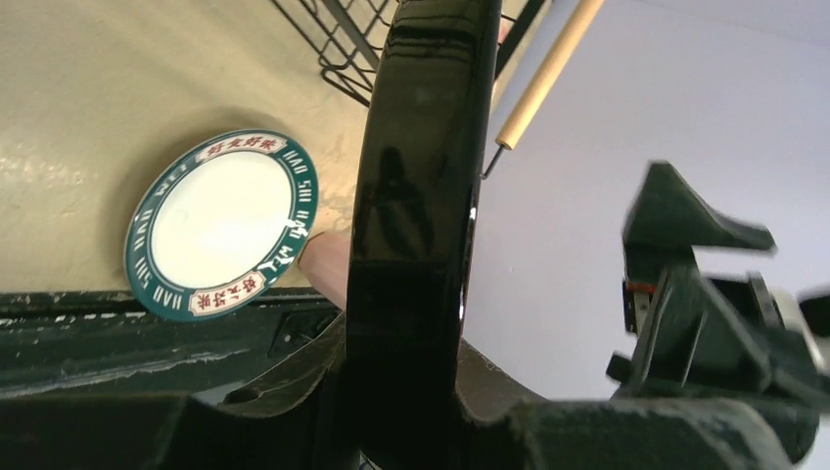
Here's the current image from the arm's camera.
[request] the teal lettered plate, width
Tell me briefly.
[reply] Approximately 194 millimetres.
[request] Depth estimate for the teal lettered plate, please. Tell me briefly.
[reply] Estimated at 398 millimetres.
